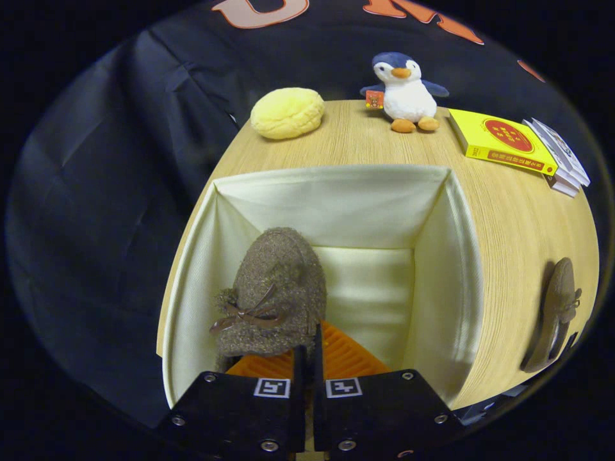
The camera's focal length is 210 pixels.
distant one of the stuffed penguin at pixel (405, 93), the fuzzy brown shoe at pixel (275, 288): stuffed penguin
distant one of the open storage box at pixel (339, 211), the surface at (271, 348): open storage box at pixel (339, 211)
distant one of the yellow bun-shaped cushion at pixel (287, 113), the surface at (239, 244): yellow bun-shaped cushion at pixel (287, 113)
distant one of the surface at (441, 157), the surface at (131, 237): surface at (131, 237)
distant one of the surface at (376, 378), the surface at (476, 177): surface at (476, 177)
lens-to-surface at (477, 188) distance (mm): 273
